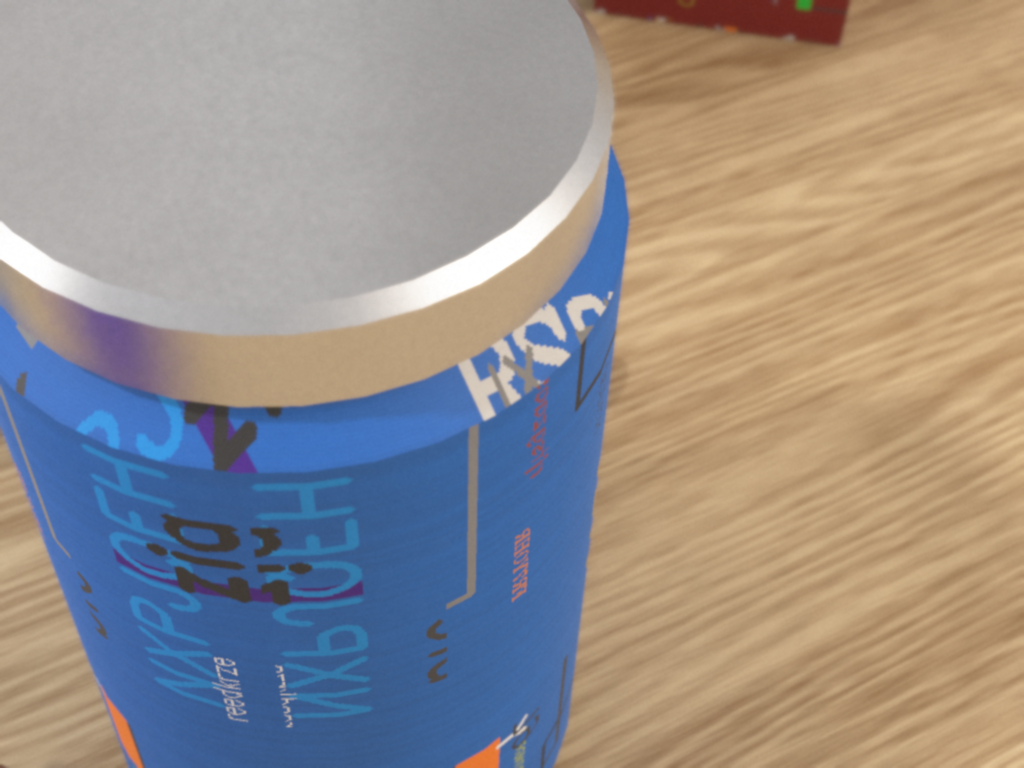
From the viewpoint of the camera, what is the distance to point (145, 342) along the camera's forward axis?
150 millimetres

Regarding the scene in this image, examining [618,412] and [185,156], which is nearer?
[185,156]

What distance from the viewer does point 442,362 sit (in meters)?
0.16

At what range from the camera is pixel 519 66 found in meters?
0.17

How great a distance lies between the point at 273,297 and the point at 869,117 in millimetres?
272

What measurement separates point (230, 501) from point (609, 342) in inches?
2.01

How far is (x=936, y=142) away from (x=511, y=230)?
0.839 feet

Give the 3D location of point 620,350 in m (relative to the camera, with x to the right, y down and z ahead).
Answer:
(0.024, -0.007, 0.335)

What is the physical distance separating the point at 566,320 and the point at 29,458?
6.5 cm

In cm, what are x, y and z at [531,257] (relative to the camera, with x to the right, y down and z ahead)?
(0.2, -1.3, 15.6)

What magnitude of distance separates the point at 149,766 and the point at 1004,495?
0.18m

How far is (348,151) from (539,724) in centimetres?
11.3

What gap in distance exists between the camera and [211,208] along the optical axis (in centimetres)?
15.5

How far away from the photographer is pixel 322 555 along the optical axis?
0.561 ft

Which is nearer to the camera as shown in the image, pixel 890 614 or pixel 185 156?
pixel 185 156

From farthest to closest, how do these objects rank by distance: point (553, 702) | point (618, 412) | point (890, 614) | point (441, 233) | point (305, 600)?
point (618, 412) → point (890, 614) → point (553, 702) → point (305, 600) → point (441, 233)

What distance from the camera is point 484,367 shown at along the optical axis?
0.16 metres

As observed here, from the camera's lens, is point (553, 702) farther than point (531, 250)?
Yes

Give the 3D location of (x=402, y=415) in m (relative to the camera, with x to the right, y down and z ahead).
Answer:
(-0.012, 0.003, 0.160)

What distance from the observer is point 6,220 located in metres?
0.15

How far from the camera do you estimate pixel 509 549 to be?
0.19 metres

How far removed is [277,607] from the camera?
0.18 metres

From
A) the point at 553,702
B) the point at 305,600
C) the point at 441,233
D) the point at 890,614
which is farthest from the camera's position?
the point at 890,614
